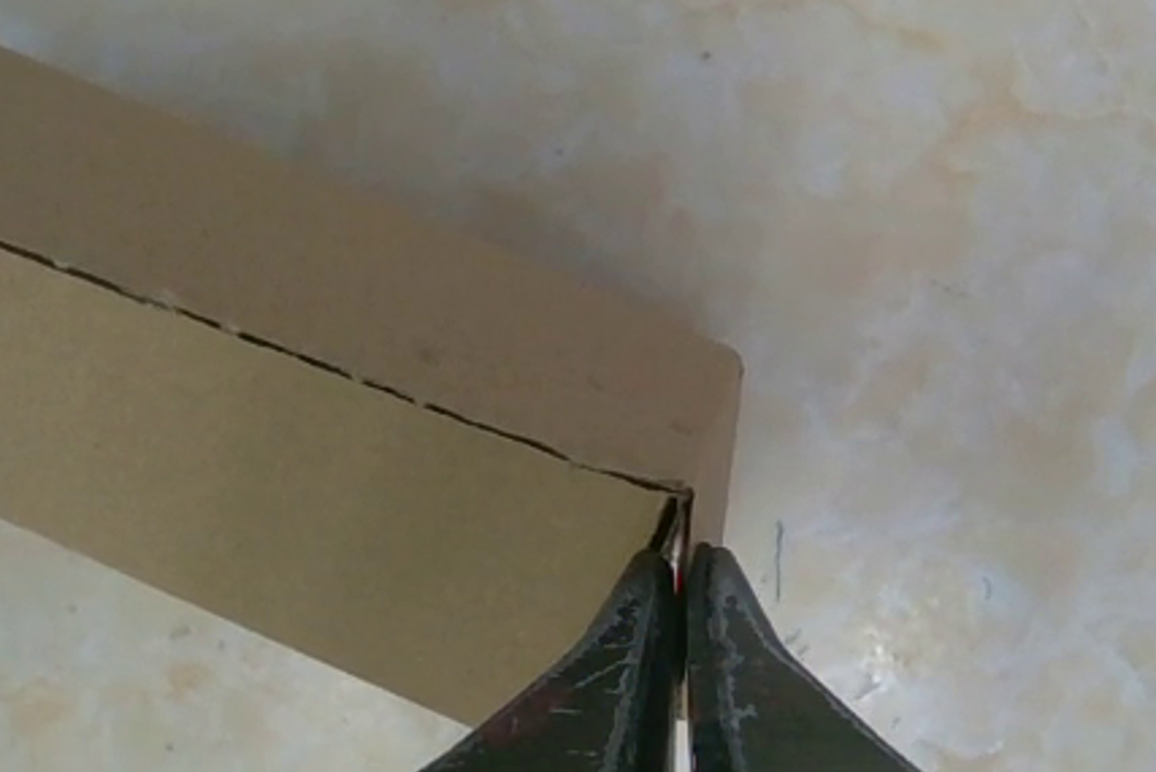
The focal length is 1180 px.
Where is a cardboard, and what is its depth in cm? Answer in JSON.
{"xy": [231, 375], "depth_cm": 17.2}
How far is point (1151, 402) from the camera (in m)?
0.369
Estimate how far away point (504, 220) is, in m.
0.365
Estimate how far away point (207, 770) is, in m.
0.365
